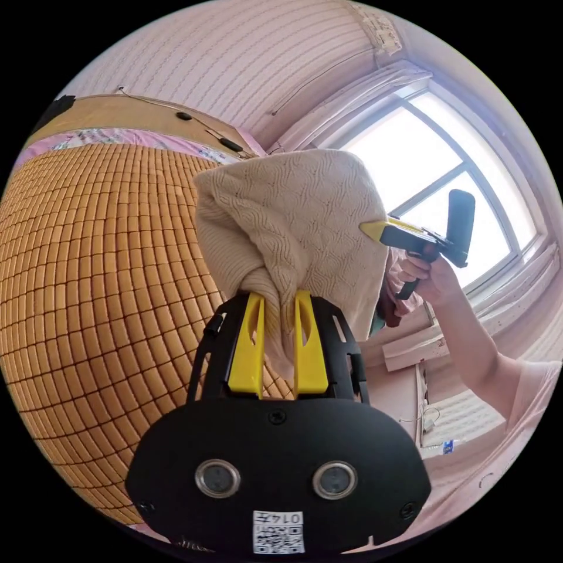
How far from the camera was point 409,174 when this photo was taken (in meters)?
1.227

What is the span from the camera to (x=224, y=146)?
74.9 cm

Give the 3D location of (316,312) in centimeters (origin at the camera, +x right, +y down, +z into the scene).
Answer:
(1.9, 1.5, 9.7)

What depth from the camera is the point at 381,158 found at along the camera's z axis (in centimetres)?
134.7

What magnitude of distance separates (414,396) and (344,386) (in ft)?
5.759

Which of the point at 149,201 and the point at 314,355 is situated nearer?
the point at 314,355

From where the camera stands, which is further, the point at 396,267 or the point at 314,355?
the point at 396,267

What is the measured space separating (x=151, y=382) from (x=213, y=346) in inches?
8.33

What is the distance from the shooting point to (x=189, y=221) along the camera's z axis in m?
0.359

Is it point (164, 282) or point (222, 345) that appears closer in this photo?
point (222, 345)

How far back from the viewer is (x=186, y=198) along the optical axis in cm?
38.0

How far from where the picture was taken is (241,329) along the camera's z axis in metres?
0.084

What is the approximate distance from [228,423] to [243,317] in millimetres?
57

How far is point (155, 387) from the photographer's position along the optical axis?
167 mm

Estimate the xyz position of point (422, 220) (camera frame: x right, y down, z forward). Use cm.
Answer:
(145.7, -70.1, 129.5)

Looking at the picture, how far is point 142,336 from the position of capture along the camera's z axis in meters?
0.190

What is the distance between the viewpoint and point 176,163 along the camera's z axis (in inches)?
16.04

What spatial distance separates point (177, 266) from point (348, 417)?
35.3 centimetres

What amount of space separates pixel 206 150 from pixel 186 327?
0.843 m

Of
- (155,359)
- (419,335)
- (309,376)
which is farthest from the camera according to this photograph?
(419,335)

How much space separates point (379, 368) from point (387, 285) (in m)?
1.498

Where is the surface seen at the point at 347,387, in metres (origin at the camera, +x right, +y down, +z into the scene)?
(0.027, 0.043, 0.060)

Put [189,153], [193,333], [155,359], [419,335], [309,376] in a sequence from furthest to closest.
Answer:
[419,335] > [189,153] > [193,333] > [155,359] > [309,376]
